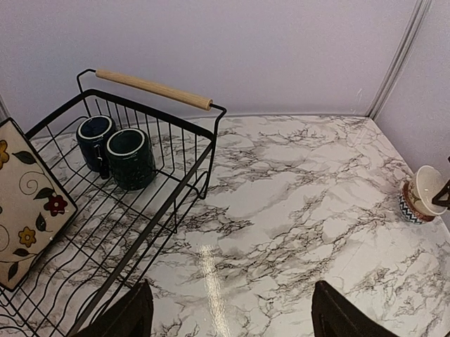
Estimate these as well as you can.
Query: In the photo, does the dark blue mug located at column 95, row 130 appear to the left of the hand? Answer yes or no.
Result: Yes
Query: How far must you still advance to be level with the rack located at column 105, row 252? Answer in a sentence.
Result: Projected onto the approach axis, the distance from the fingertips to the rack located at column 105, row 252 comes to 20.5 cm.
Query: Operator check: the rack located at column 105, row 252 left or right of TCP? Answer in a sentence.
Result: In this image, the rack located at column 105, row 252 sits on the gripper's left.
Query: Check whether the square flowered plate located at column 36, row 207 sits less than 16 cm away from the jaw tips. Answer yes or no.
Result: No
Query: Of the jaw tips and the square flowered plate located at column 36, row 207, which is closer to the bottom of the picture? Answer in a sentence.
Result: The jaw tips are nearer the bottom of the picture than the square flowered plate located at column 36, row 207.
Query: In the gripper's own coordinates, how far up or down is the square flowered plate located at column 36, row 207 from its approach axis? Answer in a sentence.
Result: In the gripper frame, the vertical correction needed to align with the square flowered plate located at column 36, row 207 is 9.6 cm down.
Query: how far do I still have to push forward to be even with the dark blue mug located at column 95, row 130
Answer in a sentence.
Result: Along the gripper's pointing direction, the dark blue mug located at column 95, row 130 lies ahead of the fingertips by 32.8 cm.
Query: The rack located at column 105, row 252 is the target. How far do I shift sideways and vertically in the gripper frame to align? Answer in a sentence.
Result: In gripper coordinates, pointing the fingers straight at the rack located at column 105, row 252 calls for a shift of 21.5 cm left and 18.7 cm down.
